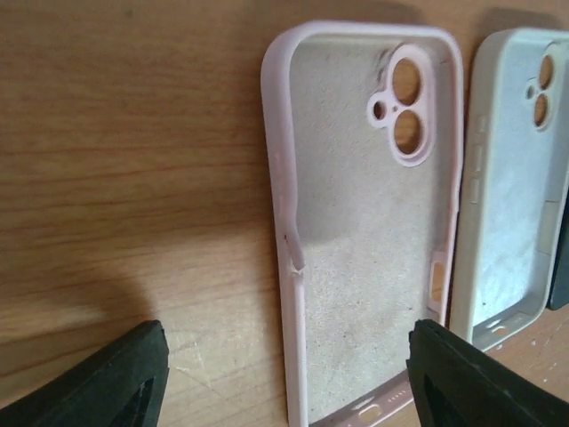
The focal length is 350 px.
(1) Can you see whether the point at column 563, row 201 or the point at column 436, row 32 is farther from the camera?
[a] the point at column 436, row 32 [b] the point at column 563, row 201
Solution: [b] the point at column 563, row 201
(2) If you measured straight from the point at column 563, row 201 to the point at column 217, row 172 with a ruler, what would you get?
[a] 20 cm [b] 86 cm [c] 41 cm [d] 180 cm
Solution: [a] 20 cm
(3) what is distance of the point at column 30, row 329 to the camera
[a] 16 cm [b] 61 cm [c] 31 cm [d] 8 cm
Solution: [d] 8 cm
(4) How far from the camera would you say the point at column 343, row 68 is?
[a] 6 cm [b] 11 cm [c] 18 cm
Solution: [b] 11 cm
(5) Which is closer: the point at column 74, row 106, the point at column 457, row 185?
[a] the point at column 457, row 185 [b] the point at column 74, row 106
Solution: [b] the point at column 74, row 106
(6) From the camera, how far is the point at column 217, row 172?
[a] 10 cm [b] 20 cm [c] 5 cm
Solution: [a] 10 cm
